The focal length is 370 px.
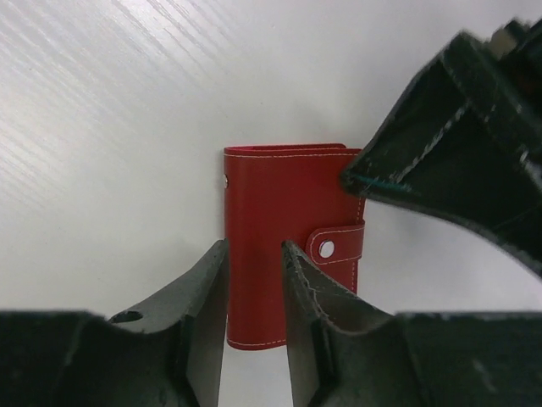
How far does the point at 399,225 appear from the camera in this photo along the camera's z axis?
0.243 m

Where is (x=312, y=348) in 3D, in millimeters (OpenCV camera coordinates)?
(7, 25, 62)

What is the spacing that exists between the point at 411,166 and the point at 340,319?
0.096m

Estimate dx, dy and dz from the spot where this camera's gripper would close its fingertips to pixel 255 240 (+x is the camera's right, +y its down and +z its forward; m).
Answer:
(-0.001, 0.001, 0.029)

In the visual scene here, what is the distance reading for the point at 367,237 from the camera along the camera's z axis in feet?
0.767

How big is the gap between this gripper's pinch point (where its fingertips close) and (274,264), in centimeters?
3.8

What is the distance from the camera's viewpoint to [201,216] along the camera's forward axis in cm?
18.6

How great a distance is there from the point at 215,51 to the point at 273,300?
0.412 feet

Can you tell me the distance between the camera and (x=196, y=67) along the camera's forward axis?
0.555ft

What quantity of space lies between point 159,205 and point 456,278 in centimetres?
22.7

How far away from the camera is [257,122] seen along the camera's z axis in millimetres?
188

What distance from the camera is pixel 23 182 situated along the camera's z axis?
0.150m

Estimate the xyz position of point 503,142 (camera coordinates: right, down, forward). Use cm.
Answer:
(7.1, -1.9, 11.3)

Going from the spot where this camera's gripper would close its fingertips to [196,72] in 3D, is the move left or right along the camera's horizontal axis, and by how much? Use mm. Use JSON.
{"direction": "left", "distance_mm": 28}

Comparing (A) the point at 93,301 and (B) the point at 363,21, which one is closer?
(A) the point at 93,301

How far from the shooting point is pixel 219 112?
0.178 m

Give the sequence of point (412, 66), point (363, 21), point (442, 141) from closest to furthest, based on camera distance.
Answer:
1. point (442, 141)
2. point (363, 21)
3. point (412, 66)

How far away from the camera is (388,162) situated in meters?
0.158

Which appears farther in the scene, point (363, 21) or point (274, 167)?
point (363, 21)

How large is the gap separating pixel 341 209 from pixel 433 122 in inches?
2.64

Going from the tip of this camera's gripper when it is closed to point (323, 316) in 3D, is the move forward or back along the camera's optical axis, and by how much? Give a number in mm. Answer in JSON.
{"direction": "back", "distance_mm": 77}

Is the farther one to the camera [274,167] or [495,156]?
[274,167]

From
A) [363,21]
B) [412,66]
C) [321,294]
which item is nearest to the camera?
[321,294]

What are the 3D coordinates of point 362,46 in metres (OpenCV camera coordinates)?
(0.051, -0.087, 0.204)

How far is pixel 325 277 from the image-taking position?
0.102 m

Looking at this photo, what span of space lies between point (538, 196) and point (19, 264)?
0.197 meters

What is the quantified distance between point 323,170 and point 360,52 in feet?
0.242
